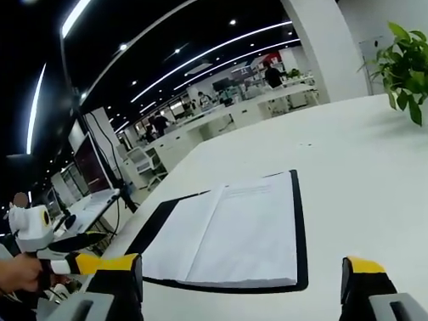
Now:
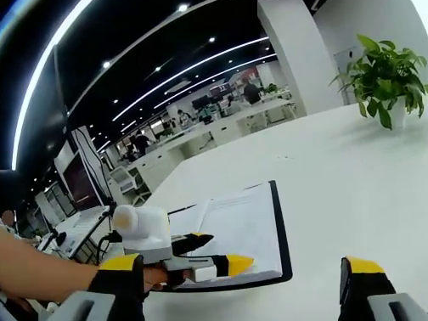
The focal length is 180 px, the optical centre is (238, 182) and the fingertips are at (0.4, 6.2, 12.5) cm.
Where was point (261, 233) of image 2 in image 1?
[277, 230]
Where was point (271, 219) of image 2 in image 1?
[289, 212]
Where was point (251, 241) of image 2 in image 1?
[266, 238]
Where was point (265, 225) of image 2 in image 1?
[282, 218]
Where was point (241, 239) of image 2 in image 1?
[255, 235]
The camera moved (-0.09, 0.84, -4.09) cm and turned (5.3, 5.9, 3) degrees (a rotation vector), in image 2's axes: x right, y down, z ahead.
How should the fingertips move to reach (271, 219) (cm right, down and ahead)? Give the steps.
Match in image 1: (289, 212)
Lens distortion: small
Corrected for the turn = (289, 212) rotated by (-5.3, -5.9, -3) degrees = (272, 226)
Parallax in y = 226 - 219 = 7 px, too small to triangulate
Depth by eye ≈ 36.2 cm
Right of the camera ≈ 6.9 cm
Down from the camera ≈ 7.7 cm
Offset = (right, down, depth) - fingertips = (6.9, 7.7, 36.2) - (0.4, 6.2, 12.5) = (6.5, 1.5, 23.7) cm
Between the fingers? no
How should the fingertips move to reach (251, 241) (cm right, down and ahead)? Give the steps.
Match in image 1: (266, 238)
Lens distortion: small
Corrected for the turn = (266, 238) rotated by (-5.3, -5.9, -3) degrees = (251, 255)
Parallax in y = 255 - 241 = 14 px
Pixels from centre = 255 - 182 = 73 px
Depth = (focal length · move down - pixels from centre · move ahead) / parallax = (180 · 0.84 - 73 · (-4.09)) / 14 = (151.2 - (-298.57)) / 14 = 449.77 / 14 = 32.1 cm
Right of the camera ≈ 2.5 cm
Down from the camera ≈ 11.1 cm
Offset = (right, down, depth) - fingertips = (2.5, 11.1, 32.1) - (0.4, 6.2, 12.5) = (2.1, 4.9, 19.6) cm
Between the fingers? no
